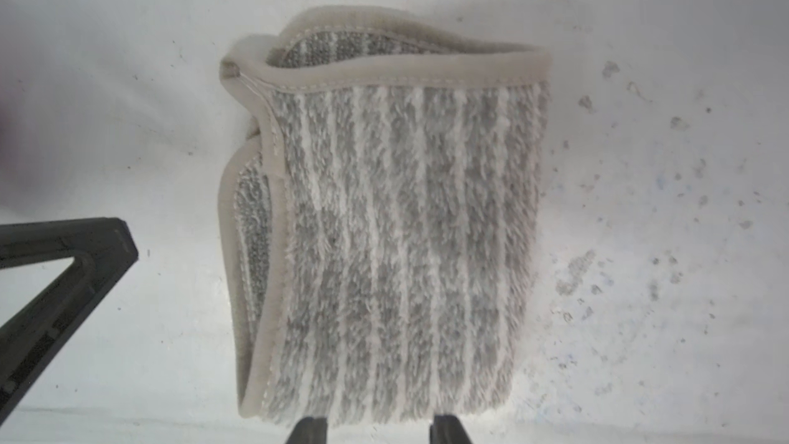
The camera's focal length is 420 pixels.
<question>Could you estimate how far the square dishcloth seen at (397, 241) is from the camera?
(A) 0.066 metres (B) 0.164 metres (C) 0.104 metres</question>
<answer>B</answer>
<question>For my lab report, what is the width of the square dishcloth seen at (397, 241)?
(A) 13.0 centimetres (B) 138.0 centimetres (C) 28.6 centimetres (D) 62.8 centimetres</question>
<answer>A</answer>
